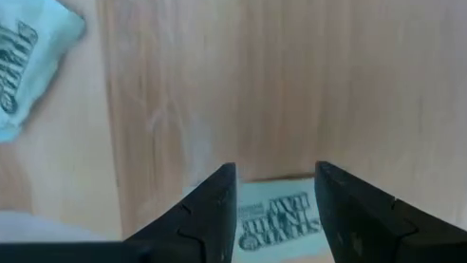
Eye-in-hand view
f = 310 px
### To shift a zoomed-in viewing window from the pale creased sachet at column 5, row 57 over to the green-and-white Stevia sachet at column 277, row 219, would the window move right or left?
Right

### Using column numbers that increase to the right, is the column of the green-and-white Stevia sachet at column 277, row 219 the smaller number compared with the pale creased sachet at column 5, row 57?
No

